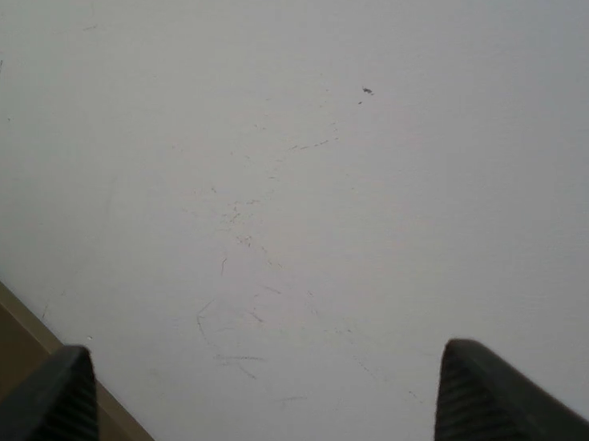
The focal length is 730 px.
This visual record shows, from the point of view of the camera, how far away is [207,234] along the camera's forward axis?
1.587ft

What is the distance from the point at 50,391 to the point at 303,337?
39.3cm

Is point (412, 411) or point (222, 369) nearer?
point (412, 411)

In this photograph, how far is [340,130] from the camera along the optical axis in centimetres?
43.0

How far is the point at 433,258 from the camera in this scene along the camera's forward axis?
43.5cm

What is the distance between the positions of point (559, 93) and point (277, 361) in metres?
0.245

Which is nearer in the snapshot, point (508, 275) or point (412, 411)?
point (508, 275)

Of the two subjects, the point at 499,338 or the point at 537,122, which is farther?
the point at 499,338

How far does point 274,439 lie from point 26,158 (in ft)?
0.881

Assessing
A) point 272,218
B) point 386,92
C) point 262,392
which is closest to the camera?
point 386,92

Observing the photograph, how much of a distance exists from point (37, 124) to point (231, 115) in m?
0.151

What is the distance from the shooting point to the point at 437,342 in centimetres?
45.0

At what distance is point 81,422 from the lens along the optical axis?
10.5 centimetres

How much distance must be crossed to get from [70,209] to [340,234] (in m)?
0.201

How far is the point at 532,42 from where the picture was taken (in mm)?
380

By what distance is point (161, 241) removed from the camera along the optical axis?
0.498 m

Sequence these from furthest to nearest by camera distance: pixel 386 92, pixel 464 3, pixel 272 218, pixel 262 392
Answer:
1. pixel 262 392
2. pixel 272 218
3. pixel 386 92
4. pixel 464 3

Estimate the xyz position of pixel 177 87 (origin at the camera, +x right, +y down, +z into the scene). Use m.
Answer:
(-0.074, -0.085, 0.457)

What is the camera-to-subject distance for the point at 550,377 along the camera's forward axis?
1.420 feet

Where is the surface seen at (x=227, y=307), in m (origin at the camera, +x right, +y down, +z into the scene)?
(-0.046, 0.060, 0.496)

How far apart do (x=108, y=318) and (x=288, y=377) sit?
0.144 meters

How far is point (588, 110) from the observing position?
38.1 centimetres

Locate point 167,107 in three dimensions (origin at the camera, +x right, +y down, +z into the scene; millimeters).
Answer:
(-82, -73, 464)
